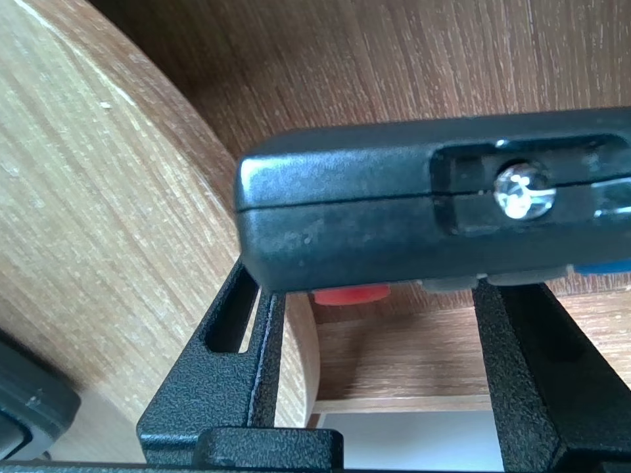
Query: If I'm looking through this camera, how far away is pixel (99, 35)? Use centimeters. Reply in plain English.
Result: The distance between the lens and pixel (99, 35) is 13.3 cm.
Query: Tell me the distance from the camera to pixel (84, 248). Use centimeters. Reply in plain English.
Result: Pixel (84, 248) is at a depth of 18.4 cm.
Query: Of pixel (340, 83) and pixel (151, 230), which is a longer way from the camera? Reply in plain English.
Result: Looking at pixel (340, 83) and pixel (151, 230), the one further back is pixel (340, 83).
Query: Is pixel (576, 339) less than 10 cm away from where the picture was taken? Answer yes or no.
Result: yes
Query: Tell me the distance from the viewpoint to pixel (163, 119). Use centimeters. Reply in plain English.
Result: The depth of pixel (163, 119) is 13.7 cm.
Query: Checking: how far is pixel (591, 80) from my camera right now? Use centimeters. Reply in plain English.
Result: The camera sees pixel (591, 80) at a depth of 18.0 cm.
